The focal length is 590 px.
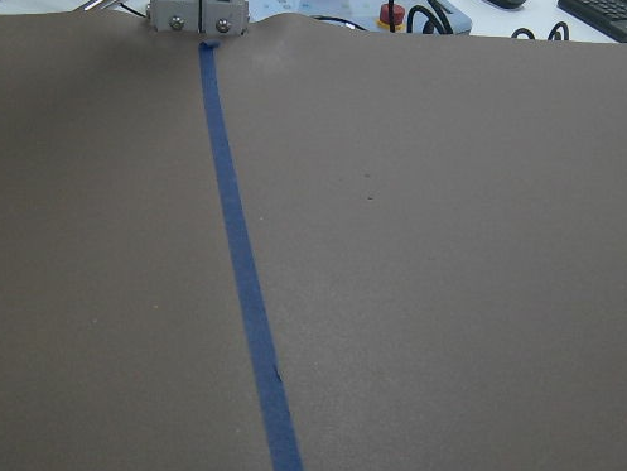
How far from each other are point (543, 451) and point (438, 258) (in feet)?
0.331

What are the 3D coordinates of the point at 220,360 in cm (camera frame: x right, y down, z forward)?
(-3.6, 4.8, 22.1)

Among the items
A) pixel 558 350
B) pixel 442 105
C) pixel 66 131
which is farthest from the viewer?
pixel 442 105

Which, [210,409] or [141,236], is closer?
[210,409]

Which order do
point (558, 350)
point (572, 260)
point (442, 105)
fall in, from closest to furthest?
point (558, 350), point (572, 260), point (442, 105)

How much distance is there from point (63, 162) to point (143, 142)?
0.043m

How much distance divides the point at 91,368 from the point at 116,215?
0.086 meters

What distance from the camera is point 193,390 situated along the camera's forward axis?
0.688ft

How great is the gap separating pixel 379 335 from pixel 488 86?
26.0 centimetres

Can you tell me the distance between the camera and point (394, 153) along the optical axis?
34.7 centimetres

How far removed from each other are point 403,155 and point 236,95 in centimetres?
11.2

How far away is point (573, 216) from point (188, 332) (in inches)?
8.65

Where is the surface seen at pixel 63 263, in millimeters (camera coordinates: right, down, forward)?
(-106, 12, 247)

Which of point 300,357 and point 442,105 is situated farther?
point 442,105

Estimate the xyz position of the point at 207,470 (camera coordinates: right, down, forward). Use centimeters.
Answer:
(-3.5, 7.6, 18.8)

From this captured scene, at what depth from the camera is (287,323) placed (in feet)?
0.784

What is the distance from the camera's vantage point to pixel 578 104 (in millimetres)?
429

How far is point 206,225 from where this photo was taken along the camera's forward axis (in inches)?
10.92

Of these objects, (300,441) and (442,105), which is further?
(442,105)

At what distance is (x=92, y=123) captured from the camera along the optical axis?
328 mm

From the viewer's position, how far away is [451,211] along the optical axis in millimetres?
312

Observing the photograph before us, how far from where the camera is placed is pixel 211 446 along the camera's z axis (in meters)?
0.194

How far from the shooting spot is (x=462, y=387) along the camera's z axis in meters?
0.227
